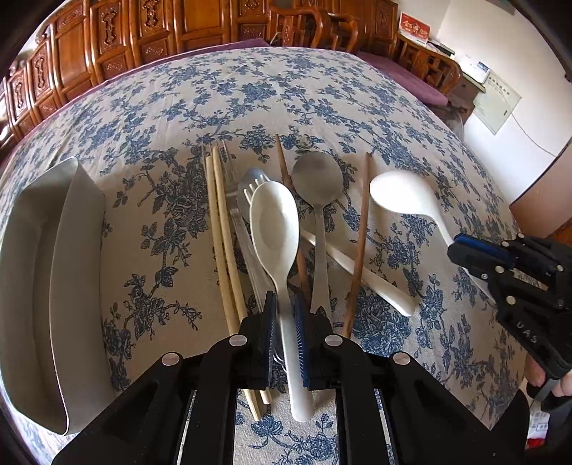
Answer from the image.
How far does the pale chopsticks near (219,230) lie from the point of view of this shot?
14.6 cm
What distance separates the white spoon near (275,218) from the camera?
14.7 cm
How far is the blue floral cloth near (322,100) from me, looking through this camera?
25.5 cm
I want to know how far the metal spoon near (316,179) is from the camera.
17.2 cm
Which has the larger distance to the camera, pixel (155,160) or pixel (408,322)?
pixel (155,160)
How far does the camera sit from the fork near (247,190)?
14.9 cm
